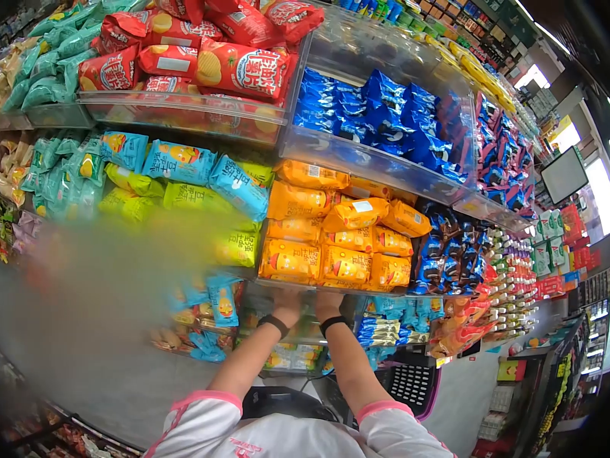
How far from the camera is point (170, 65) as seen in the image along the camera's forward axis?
191mm

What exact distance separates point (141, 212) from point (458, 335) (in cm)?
82.8

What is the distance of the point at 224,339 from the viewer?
60.5 centimetres

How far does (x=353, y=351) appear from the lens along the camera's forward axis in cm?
38.7

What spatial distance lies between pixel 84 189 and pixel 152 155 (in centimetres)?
15.7

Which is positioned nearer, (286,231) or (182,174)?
(182,174)

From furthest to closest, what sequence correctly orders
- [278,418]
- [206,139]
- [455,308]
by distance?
[455,308], [206,139], [278,418]

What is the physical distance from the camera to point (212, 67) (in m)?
0.178

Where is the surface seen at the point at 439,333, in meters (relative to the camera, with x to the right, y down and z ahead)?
(0.451, 0.349, 0.635)

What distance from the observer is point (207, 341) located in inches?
22.46

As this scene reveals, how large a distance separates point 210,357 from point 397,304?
545mm

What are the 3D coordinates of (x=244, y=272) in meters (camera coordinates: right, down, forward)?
(-0.130, 0.096, 0.494)

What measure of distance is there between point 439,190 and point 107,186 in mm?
559

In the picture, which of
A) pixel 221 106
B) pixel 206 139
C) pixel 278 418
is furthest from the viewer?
pixel 206 139

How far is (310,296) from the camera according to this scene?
2.261ft

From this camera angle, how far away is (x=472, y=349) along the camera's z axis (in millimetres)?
667

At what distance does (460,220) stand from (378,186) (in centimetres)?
23.1

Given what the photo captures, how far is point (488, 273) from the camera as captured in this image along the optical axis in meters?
0.580

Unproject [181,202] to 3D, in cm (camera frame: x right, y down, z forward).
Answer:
(-17.7, -3.7, 30.3)

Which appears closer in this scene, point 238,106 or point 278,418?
point 238,106

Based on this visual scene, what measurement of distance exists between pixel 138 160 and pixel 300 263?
0.293 metres

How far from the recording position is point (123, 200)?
0.285 m

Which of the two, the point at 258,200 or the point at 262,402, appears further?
the point at 262,402
